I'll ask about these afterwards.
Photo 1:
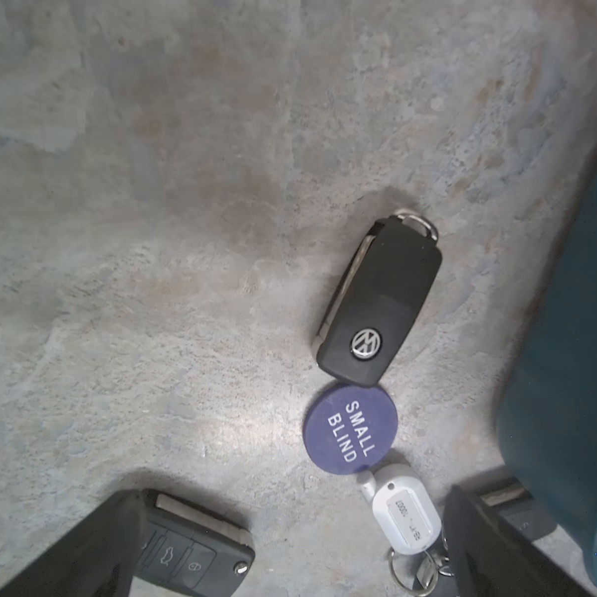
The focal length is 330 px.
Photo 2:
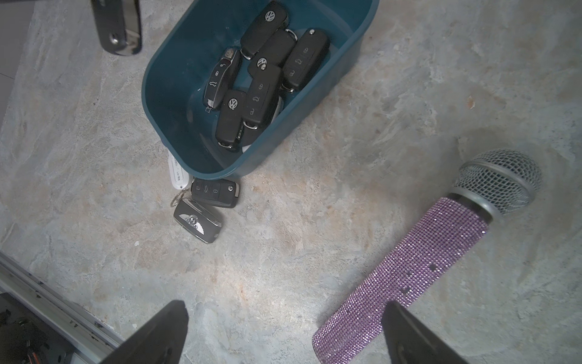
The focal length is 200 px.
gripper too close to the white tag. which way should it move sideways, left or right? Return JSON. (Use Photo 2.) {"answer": "right"}
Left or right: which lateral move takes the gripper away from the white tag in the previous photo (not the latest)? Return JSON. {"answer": "left"}
